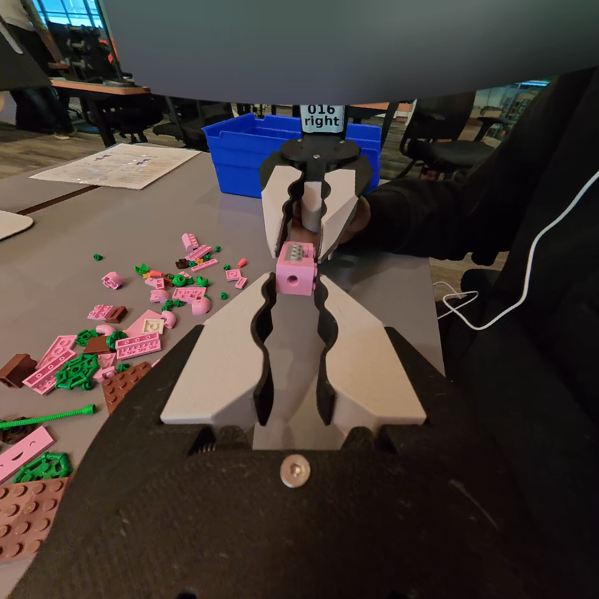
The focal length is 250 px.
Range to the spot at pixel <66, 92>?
181.3 cm
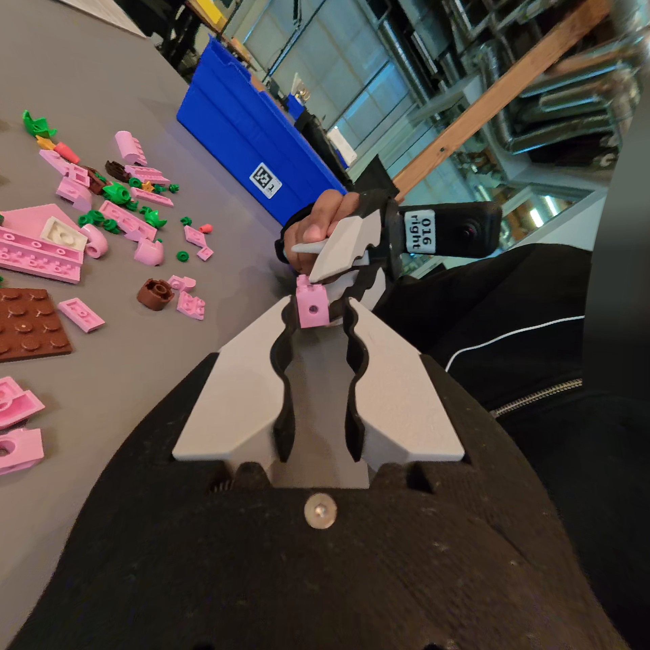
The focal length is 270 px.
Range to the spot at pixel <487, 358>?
26.4 cm
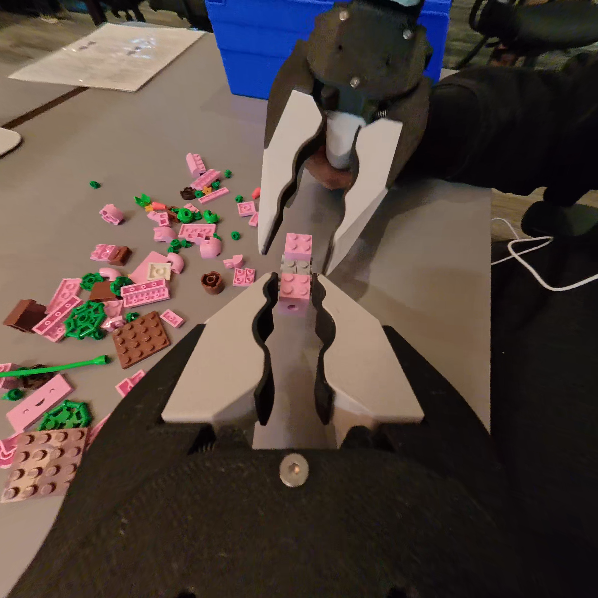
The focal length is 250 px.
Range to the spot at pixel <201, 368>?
7.6 cm
